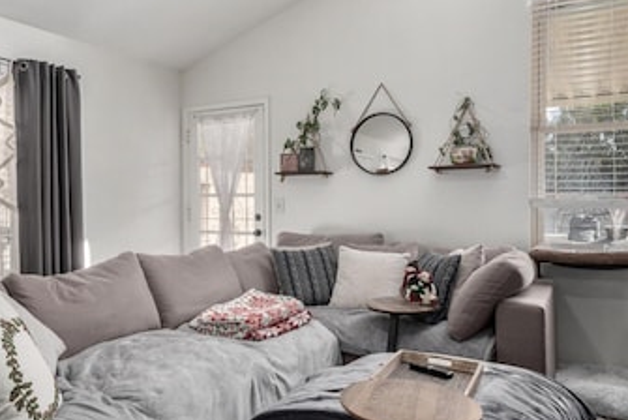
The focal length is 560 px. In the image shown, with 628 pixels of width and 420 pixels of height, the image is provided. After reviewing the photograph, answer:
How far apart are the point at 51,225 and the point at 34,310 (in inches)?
57.8

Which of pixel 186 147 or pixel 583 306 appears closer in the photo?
pixel 583 306

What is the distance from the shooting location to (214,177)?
16.7 feet

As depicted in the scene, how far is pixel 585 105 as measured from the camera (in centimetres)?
404

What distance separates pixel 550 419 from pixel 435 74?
2.85 metres

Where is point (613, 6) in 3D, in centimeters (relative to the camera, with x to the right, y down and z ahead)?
(186, -130, 399)

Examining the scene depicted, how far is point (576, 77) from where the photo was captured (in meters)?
4.05

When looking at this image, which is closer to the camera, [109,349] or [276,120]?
[109,349]

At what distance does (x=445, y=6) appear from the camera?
4324 millimetres

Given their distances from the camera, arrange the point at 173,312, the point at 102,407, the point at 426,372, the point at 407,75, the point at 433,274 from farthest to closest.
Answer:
the point at 407,75
the point at 433,274
the point at 173,312
the point at 426,372
the point at 102,407

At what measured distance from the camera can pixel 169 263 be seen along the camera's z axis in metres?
3.27

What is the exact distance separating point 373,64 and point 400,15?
0.40m

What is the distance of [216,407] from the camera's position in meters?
2.17

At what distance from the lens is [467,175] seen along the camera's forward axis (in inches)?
168

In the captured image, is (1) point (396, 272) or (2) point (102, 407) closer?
(2) point (102, 407)

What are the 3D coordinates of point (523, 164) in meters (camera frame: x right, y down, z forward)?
(1.36, -0.31, 4.11)

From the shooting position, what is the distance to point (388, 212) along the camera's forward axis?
177 inches

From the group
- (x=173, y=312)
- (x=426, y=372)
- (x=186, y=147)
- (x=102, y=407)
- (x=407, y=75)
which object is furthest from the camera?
(x=186, y=147)

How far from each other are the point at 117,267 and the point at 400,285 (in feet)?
5.95

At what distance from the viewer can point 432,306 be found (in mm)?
3379

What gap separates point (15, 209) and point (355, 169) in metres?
2.58

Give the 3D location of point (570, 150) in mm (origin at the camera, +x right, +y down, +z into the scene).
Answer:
(1638, -393, 4083)

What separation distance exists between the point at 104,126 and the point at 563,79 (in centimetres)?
330
